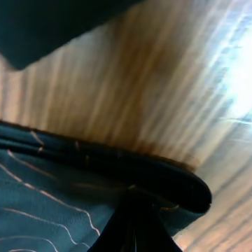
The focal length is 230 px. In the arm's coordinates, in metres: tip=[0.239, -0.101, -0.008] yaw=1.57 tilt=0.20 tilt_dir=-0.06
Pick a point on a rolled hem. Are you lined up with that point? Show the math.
Rolled hem: pixel (166, 183)
Going straight down, the gripper lands at: (134, 203)
Offset right in the picture ≈ 0.012 m
Offset up in the picture ≈ 0.016 m
Picture right, in the arm's axes = (cos(yaw), sin(yaw)) = (cos(1.57), sin(1.57)) = (0.001, 1.000)
Picture up, in the arm's axes = (-sin(yaw), cos(yaw)) = (-1.000, 0.001)
Move = offset right · picture right + offset up · picture up = 0.012 · (0.001, 1.000) + 0.016 · (-1.000, 0.001) = (-0.016, 0.012) m
Goal = tip + move = (0.239, -0.101) + (-0.016, 0.012) = (0.223, -0.089) m
Distance to move = √((-0.016)² + 0.012²) = 0.02000 m
Lined up (within 0.02 m)? 0.02000 ≥ 0.02, so no
